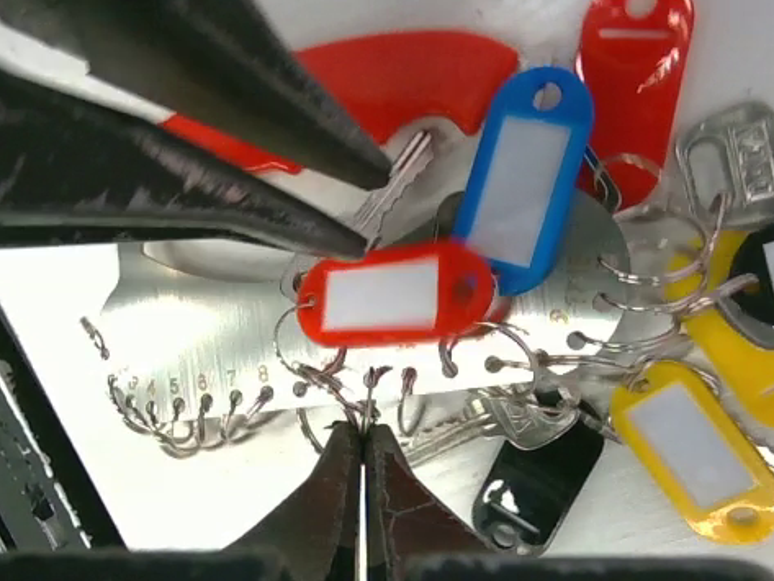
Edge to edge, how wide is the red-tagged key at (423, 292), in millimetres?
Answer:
Roughly 20 mm.
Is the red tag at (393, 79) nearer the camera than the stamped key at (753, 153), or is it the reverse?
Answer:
Closer: the stamped key
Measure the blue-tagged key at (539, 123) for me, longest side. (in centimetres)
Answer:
around 4.4 cm
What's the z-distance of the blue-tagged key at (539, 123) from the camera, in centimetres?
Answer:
Approximately 13.3 cm.
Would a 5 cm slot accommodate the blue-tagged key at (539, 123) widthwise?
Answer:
yes
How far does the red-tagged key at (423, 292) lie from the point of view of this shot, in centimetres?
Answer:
The camera is 13.5 cm from the red-tagged key at (423, 292).
